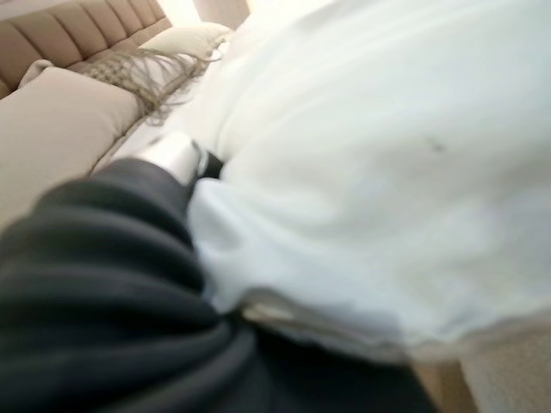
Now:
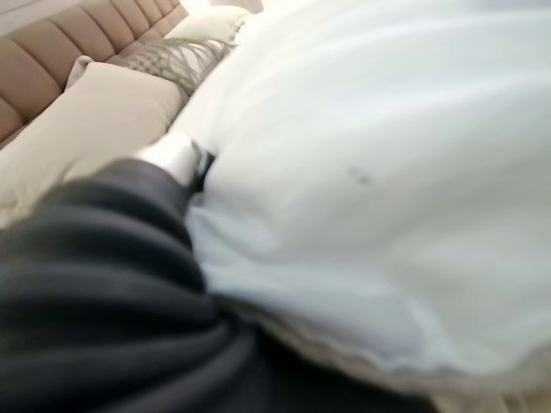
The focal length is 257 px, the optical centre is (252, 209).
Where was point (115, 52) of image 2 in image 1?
[82, 59]
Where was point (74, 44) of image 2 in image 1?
[34, 47]
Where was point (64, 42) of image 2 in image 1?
[22, 45]
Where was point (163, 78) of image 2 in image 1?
[122, 88]
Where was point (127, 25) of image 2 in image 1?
[101, 33]
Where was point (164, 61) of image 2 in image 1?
[125, 71]
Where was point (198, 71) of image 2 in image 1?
[161, 84]
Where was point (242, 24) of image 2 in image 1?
[222, 41]
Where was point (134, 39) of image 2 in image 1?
[107, 47]
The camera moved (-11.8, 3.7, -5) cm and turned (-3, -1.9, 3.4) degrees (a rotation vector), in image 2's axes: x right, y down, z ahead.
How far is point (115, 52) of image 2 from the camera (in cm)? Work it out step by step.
Match in image 1: (82, 59)
Lens distortion: small
Corrected for the turn = (82, 59) rotated by (3, 1.9, -3.4) degrees = (80, 54)
Parallax in x = 80 - 115 = -35 px
Pixels from centre = 80 - 252 = -172 px
Depth = (focal length * move right - pixels from centre * move ahead) / parallax = (257 * (-11.8) - (-172) * (-5)) / (-35) = (-3032.6 - 860) / (-35) = -3892.6 / (-35) = 111.2 cm
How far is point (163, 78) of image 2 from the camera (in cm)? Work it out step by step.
Match in image 1: (122, 88)
Lens distortion: small
Corrected for the turn = (122, 88) rotated by (3, 1.9, -3.4) degrees = (122, 81)
Parallax in x = 122 - 163 = -41 px
Pixels from centre = 122 - 252 = -130 px
Depth = (focal length * move right - pixels from centre * move ahead) / parallax = (257 * (-11.8) - (-130) * (-5)) / (-41) = (-3032.6 - 650) / (-41) = -3682.6 / (-41) = 89.8 cm
